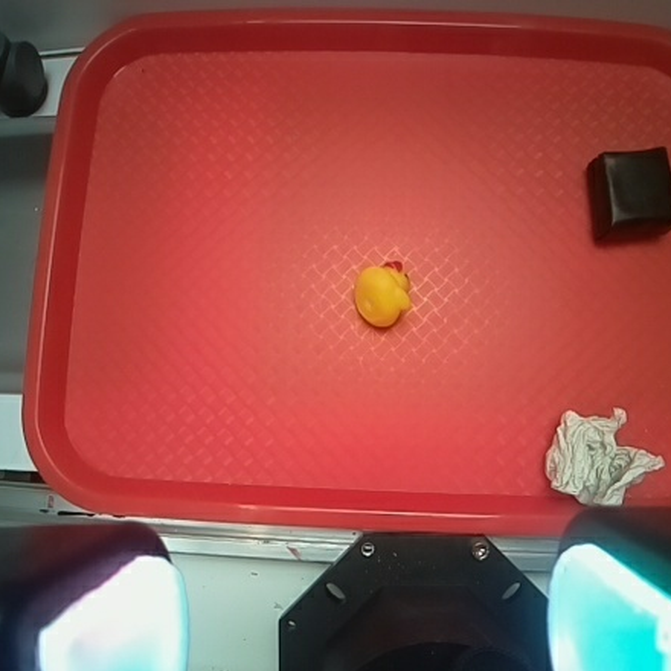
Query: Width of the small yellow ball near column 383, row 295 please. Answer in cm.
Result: 3.3 cm wide.
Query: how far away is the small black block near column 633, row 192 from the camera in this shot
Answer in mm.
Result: Approximately 278 mm.
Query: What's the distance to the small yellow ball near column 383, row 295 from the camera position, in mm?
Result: Somewhere near 276 mm.
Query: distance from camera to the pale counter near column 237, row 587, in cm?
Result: Depth: 28.8 cm.
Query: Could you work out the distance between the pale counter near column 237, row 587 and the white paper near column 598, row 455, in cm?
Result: The distance is about 21.4 cm.
